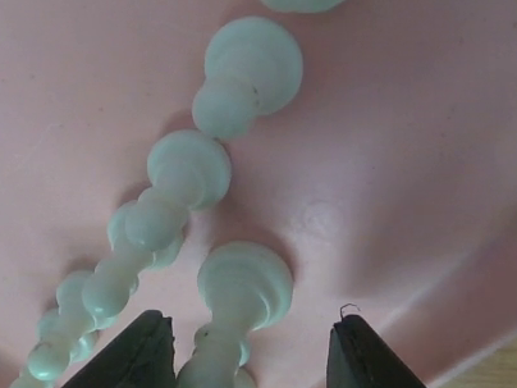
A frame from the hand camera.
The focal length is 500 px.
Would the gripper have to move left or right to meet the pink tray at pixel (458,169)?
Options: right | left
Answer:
right
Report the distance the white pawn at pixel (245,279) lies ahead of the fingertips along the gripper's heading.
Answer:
7 mm
